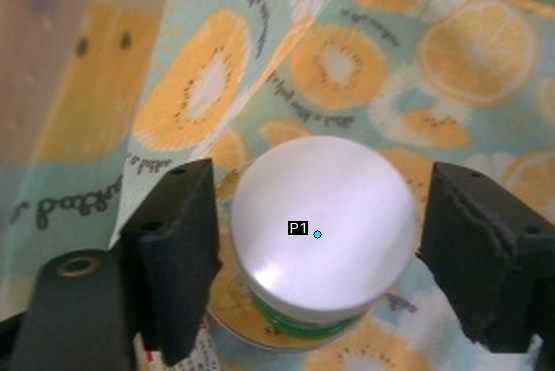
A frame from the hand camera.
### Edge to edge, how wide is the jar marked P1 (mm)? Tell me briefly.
37 mm

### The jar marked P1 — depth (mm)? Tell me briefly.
About 81 mm.

